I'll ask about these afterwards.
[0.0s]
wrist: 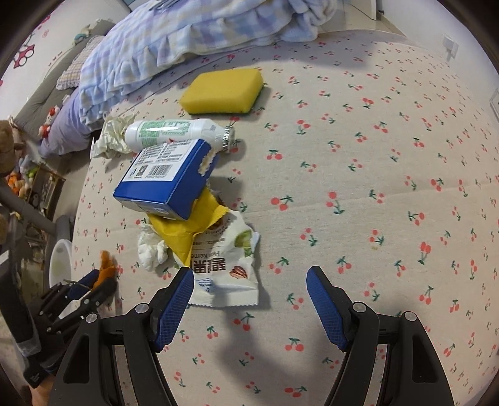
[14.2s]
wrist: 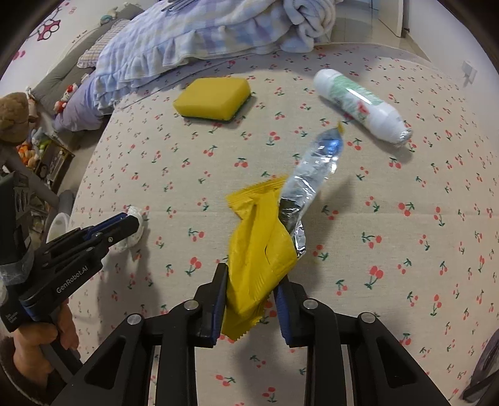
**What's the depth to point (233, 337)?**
0.10 m

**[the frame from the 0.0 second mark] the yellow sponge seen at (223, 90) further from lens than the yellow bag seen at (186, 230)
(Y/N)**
Y

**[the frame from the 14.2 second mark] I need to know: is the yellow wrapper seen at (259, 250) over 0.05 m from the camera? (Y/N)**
Y

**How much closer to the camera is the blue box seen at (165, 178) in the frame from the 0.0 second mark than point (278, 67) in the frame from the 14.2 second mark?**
0.10 m

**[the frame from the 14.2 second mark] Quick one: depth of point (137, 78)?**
0.26 m

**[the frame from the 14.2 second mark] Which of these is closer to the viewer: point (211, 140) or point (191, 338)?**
point (191, 338)

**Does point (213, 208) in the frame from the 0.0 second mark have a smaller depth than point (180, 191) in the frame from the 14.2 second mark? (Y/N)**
Y

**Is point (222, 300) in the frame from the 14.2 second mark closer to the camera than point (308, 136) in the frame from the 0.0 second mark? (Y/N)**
Y

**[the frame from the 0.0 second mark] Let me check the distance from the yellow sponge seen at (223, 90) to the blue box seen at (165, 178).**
0.12 m

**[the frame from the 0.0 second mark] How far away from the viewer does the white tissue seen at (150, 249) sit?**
0.15 m

